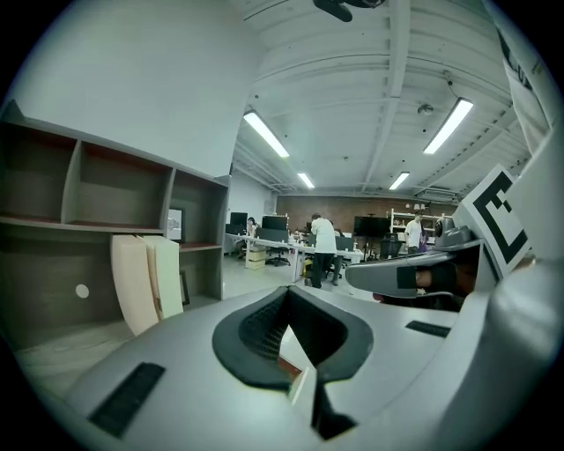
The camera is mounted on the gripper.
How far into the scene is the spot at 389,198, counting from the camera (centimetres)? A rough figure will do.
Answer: 426 centimetres
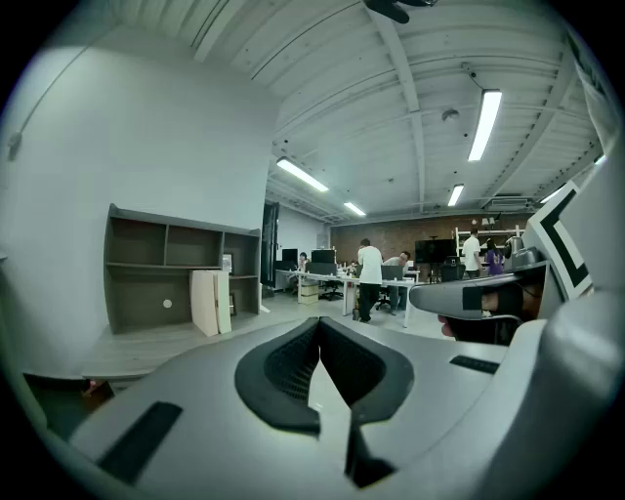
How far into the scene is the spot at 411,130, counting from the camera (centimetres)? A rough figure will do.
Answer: 149 centimetres
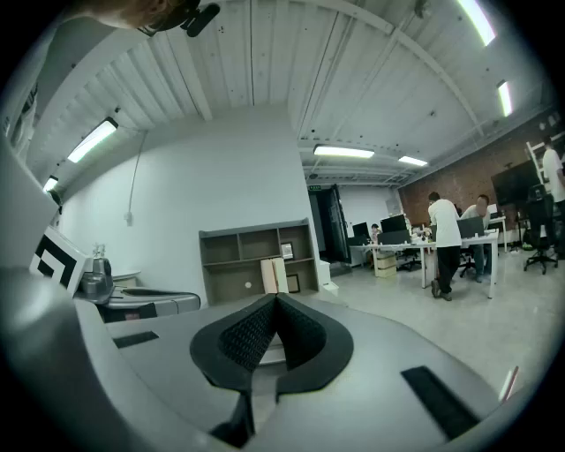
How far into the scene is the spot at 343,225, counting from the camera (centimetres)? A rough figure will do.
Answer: 337 centimetres
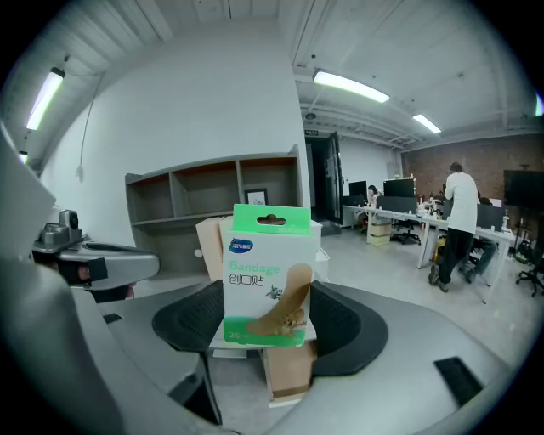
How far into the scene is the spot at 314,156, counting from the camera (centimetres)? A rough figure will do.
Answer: 330 centimetres
